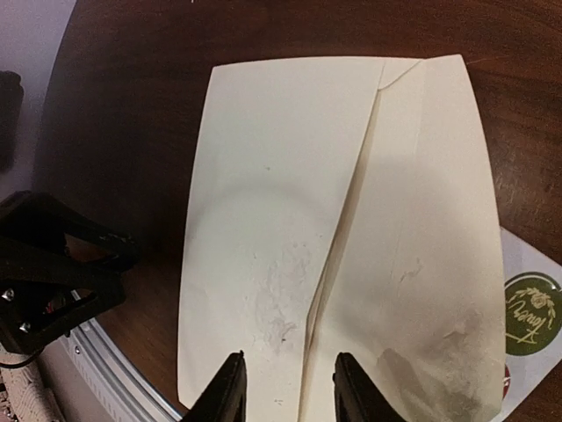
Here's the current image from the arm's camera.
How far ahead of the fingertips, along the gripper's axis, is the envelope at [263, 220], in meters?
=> 0.058 m forward.
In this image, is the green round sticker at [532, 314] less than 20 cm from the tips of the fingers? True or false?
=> true
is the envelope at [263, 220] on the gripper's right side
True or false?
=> false
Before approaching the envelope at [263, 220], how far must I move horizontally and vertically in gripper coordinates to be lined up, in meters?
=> Go 0.011 m left and 0.029 m up.
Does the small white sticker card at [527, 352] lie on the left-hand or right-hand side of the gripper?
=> That's right.
